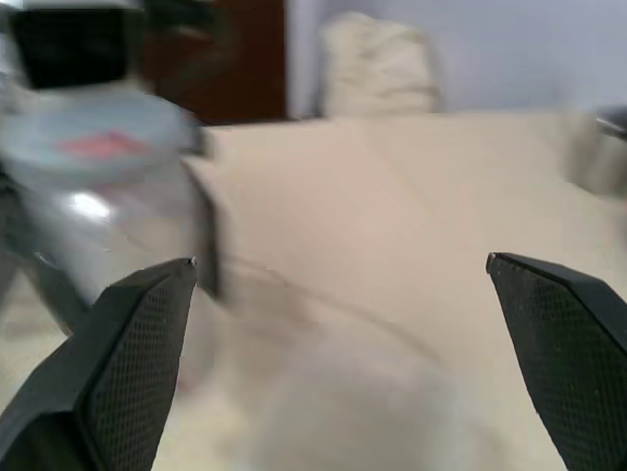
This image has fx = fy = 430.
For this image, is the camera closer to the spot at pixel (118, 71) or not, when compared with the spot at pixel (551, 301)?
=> no
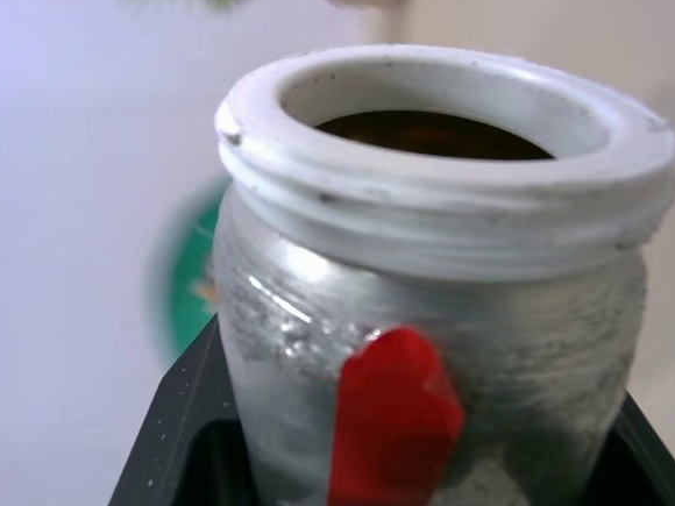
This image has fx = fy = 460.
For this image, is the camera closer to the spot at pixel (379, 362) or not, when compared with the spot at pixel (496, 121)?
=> yes
